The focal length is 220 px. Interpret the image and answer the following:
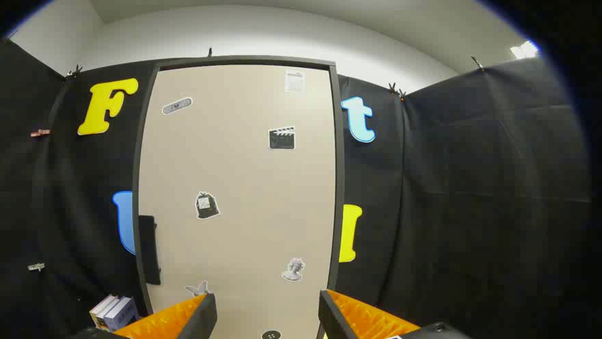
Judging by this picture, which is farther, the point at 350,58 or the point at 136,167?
the point at 350,58

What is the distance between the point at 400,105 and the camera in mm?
1070

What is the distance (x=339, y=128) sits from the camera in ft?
1.193

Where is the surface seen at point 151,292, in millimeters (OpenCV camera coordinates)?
(-251, 236, 264)

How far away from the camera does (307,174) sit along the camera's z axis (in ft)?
1.125

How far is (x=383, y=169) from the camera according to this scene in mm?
982

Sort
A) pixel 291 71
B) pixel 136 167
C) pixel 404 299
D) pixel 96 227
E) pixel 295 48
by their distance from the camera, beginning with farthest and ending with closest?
pixel 295 48
pixel 404 299
pixel 96 227
pixel 291 71
pixel 136 167

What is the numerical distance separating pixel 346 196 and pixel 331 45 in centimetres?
91.2

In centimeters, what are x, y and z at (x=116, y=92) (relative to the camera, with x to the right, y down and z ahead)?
(-74.5, -42.2, 65.9)

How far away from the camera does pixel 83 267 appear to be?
19.31 inches

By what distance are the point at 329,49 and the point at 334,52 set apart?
0.117 ft

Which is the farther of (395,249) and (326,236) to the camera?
(395,249)

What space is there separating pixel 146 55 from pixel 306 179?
3.558 feet

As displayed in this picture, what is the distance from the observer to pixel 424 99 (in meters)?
0.924

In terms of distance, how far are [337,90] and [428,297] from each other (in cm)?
93.1

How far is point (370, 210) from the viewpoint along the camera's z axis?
0.945 m

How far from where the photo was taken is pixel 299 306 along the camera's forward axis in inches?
12.40
